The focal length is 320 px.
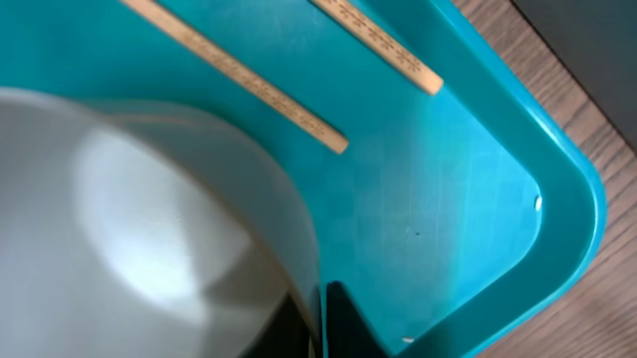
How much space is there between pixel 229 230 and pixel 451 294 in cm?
11.2

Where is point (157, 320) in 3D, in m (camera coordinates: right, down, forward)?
(-0.072, 0.063, 0.143)

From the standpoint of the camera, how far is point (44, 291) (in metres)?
0.13

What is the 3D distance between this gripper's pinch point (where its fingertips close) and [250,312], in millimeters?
59

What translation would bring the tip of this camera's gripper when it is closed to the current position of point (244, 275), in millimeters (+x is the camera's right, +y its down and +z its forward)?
(-32, 8, 45)

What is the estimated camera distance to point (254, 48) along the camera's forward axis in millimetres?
120

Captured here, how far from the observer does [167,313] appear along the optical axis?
0.14 m

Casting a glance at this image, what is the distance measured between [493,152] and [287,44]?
3.69 inches

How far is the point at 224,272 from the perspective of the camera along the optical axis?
0.14m

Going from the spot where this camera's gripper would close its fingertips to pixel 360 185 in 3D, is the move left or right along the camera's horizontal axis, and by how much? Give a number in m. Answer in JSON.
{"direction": "right", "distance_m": 0.019}

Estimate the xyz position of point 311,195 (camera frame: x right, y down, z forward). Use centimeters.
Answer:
(-0.4, 0.7, 14.1)

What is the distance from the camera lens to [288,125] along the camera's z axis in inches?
5.13

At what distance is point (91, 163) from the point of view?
12.9cm

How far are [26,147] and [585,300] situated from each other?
25.8 cm

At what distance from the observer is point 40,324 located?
0.13 m

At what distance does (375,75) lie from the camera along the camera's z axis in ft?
0.40

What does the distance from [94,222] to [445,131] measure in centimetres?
15.1

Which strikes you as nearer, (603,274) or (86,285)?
(86,285)

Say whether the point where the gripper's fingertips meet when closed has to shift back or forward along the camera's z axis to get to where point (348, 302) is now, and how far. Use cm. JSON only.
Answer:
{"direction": "back", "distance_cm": 2.0}

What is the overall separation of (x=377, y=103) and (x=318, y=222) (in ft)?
0.19

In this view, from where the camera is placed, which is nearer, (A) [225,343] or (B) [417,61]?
(B) [417,61]

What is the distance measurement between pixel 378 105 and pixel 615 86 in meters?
0.09

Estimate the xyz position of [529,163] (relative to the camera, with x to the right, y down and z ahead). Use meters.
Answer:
(0.086, -0.007, 0.132)

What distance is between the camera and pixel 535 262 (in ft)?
0.48
